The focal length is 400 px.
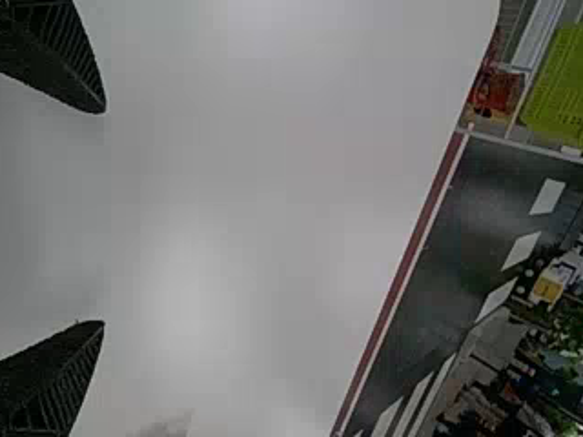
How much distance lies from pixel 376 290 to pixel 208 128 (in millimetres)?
399

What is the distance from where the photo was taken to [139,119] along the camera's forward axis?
214mm

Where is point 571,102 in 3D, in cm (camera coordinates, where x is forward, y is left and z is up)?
(118.4, -80.3, 33.4)

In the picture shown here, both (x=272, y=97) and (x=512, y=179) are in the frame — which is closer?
(x=272, y=97)

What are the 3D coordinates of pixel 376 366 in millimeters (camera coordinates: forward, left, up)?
(3448, -720, -1278)

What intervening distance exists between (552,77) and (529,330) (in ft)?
27.457

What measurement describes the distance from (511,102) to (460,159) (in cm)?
168.0

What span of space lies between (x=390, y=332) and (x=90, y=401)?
3.355 metres

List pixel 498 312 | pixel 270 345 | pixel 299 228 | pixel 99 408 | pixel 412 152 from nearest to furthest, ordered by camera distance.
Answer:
1. pixel 99 408
2. pixel 299 228
3. pixel 270 345
4. pixel 412 152
5. pixel 498 312

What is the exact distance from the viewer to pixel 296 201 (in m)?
0.350

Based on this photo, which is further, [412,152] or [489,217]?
[489,217]

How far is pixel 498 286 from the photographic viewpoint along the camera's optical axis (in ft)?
20.337

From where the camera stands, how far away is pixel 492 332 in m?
7.200

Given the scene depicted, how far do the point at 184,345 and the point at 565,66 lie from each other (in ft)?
4.499

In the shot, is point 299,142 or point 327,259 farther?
point 327,259

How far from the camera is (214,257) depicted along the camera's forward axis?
30.3cm

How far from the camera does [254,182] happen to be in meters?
0.302

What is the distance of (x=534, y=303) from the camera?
25.540 feet

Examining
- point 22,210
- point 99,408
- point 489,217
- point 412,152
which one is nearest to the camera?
point 22,210

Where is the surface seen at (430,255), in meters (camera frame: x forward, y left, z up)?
(3.341, -1.141, -0.308)

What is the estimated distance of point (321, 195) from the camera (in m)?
0.376

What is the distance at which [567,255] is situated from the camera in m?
9.143

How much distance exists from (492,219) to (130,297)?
15.160 ft
